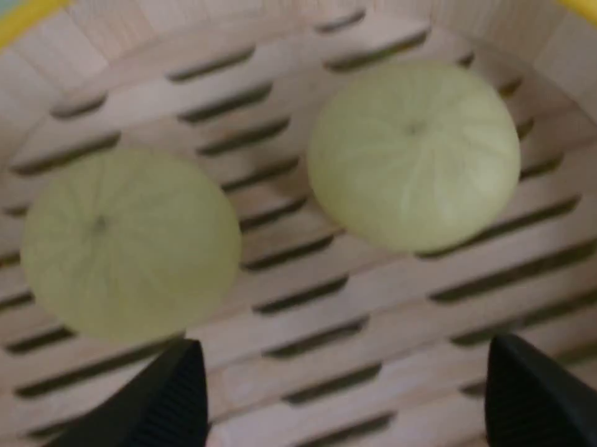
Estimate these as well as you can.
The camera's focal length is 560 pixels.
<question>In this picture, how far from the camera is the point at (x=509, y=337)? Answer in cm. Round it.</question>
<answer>Approximately 11 centimetres.</answer>
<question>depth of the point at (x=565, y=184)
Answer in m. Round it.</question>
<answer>The point at (x=565, y=184) sits about 0.16 metres away.</answer>
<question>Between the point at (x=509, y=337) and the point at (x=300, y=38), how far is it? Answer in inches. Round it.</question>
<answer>About 4 inches apart.</answer>
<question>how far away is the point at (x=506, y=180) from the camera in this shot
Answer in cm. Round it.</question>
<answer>The point at (x=506, y=180) sits about 14 centimetres away.</answer>
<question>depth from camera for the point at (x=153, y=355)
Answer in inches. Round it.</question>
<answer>6 inches from the camera.</answer>
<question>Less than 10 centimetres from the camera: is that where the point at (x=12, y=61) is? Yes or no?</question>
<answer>No</answer>
